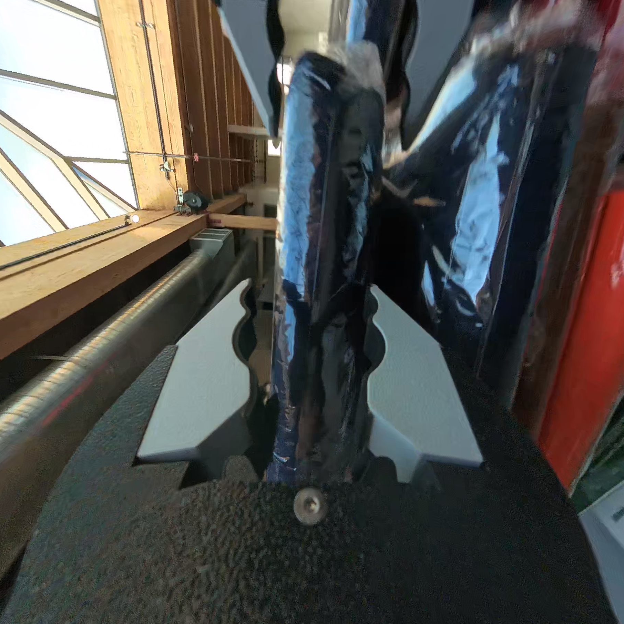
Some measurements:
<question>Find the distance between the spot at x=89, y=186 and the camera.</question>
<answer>Close to 4.20m.</answer>
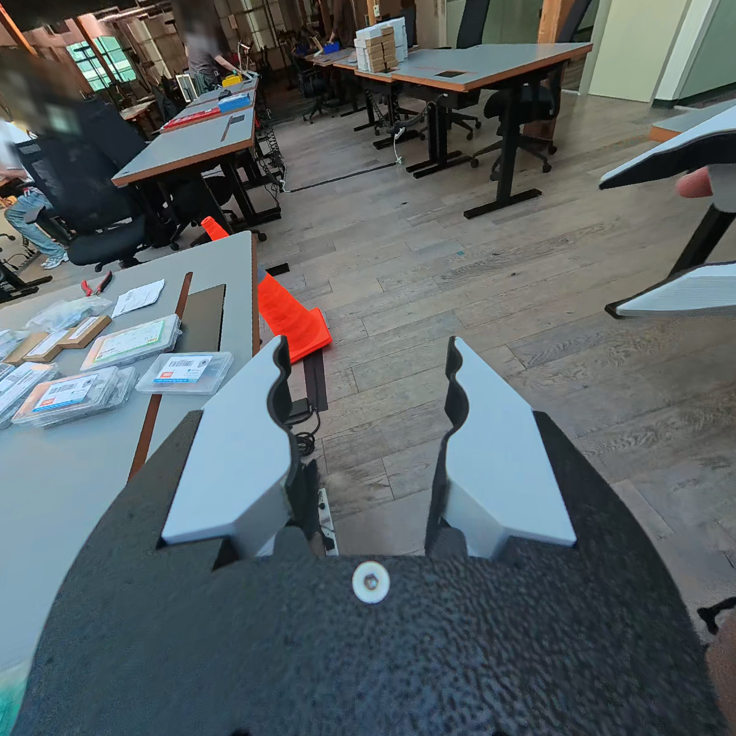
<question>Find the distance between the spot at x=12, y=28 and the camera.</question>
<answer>Close to 4.37m.</answer>
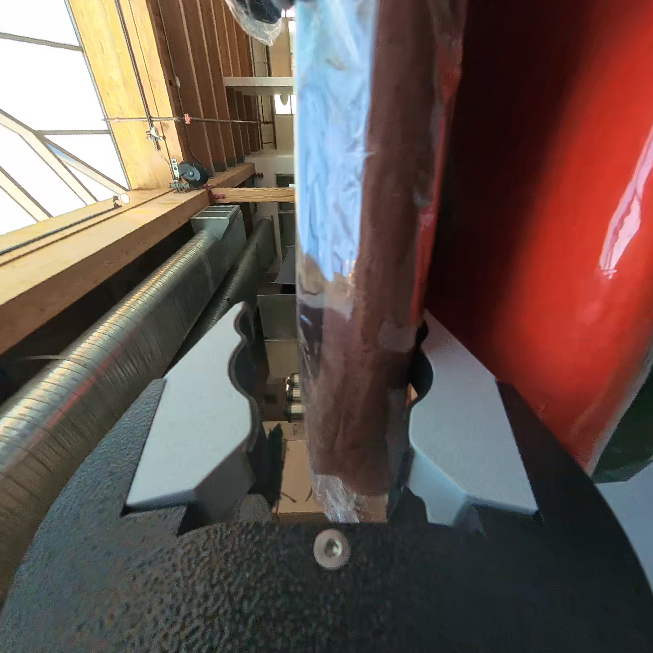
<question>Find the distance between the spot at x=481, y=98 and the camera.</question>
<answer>Close to 0.11m.</answer>
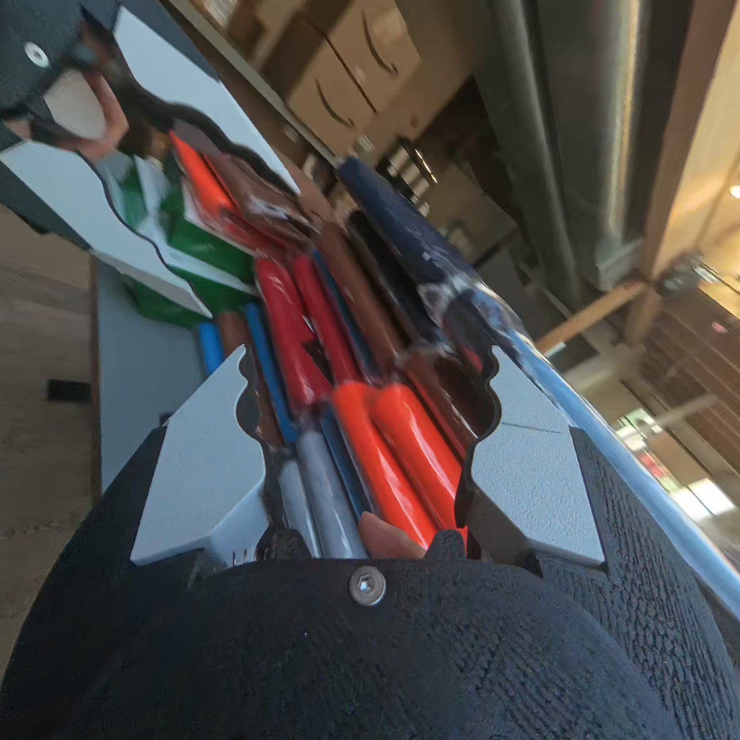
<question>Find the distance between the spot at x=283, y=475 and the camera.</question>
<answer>Close to 0.38m.</answer>
